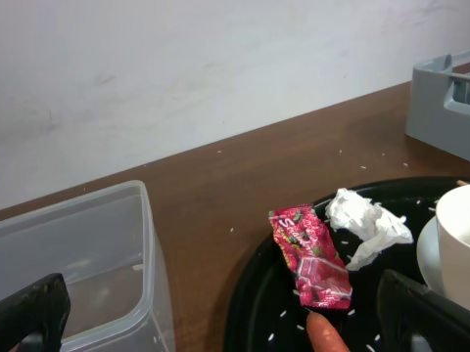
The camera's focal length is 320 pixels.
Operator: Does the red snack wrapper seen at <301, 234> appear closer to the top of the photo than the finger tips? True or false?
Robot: true
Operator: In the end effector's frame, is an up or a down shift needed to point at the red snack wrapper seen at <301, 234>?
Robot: down
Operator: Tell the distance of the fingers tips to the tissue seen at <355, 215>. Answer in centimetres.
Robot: 27.0
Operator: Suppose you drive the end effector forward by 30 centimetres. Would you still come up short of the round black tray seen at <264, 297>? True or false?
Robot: false
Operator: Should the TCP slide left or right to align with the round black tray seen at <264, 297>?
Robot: right
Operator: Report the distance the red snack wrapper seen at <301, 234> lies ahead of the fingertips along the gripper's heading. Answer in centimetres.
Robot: 20.1
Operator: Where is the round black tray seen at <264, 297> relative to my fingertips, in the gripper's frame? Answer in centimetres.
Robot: 3.7 to the right; 15.4 down; 14.0 forward
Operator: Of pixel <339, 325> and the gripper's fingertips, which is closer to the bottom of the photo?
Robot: pixel <339, 325>
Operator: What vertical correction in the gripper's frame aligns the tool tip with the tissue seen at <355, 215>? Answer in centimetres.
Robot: 10.9 down
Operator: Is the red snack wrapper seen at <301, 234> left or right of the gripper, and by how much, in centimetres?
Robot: 8.0 to the right
